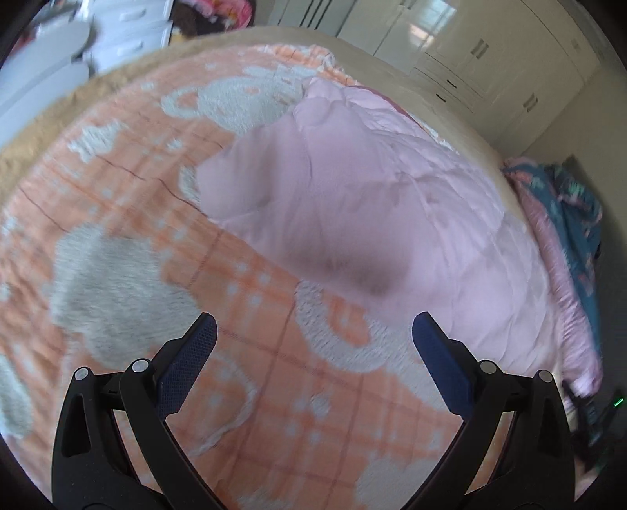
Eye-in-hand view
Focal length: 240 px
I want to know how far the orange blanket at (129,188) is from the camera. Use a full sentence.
Relative to the camera, the orange blanket at (129,188) sits at a depth of 159 mm.
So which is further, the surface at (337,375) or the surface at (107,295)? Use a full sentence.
Of the surface at (337,375) and the surface at (107,295), the one farther from the camera is the surface at (337,375).
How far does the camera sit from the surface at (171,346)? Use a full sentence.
The surface at (171,346) sits 74 mm from the camera.
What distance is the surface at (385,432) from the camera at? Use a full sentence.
The scene depth at the surface at (385,432) is 153 mm.
